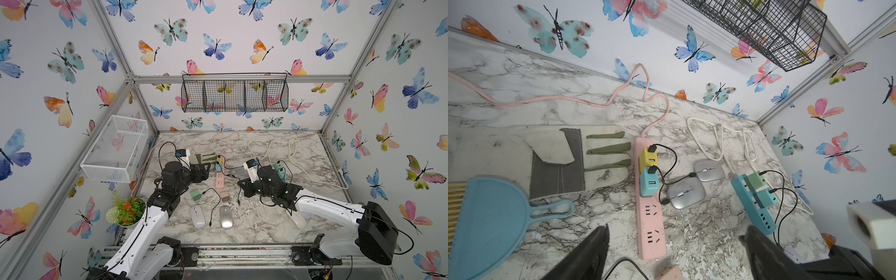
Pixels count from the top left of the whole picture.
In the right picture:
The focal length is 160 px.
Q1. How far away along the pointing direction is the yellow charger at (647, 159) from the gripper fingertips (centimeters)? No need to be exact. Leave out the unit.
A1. 19

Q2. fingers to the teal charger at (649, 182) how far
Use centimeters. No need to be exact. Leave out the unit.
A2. 19

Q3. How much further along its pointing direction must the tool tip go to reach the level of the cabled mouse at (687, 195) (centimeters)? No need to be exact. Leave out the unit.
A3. 21

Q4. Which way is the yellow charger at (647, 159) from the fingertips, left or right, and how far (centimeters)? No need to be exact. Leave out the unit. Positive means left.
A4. 5

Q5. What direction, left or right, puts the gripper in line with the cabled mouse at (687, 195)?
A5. right

